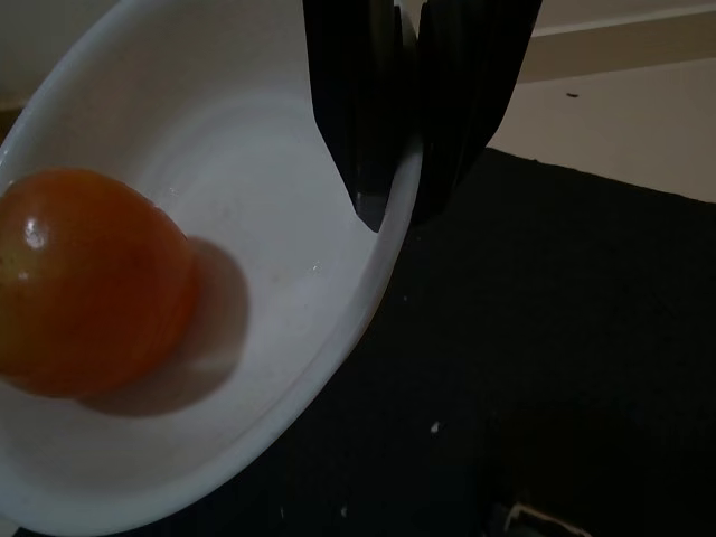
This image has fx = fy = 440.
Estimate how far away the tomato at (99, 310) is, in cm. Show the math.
True size ≈ 6.1 cm
Opposite edges: (99, 175), (99, 393)
Apparent size = 393 − 175 = 218 px
Distance from the camera = focal length × true size ÷ apparent size = 440 × 6.1 ÷ 218 = 12.3 cm
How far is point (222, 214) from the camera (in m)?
0.154
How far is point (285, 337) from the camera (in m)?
0.124
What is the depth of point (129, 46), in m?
0.157
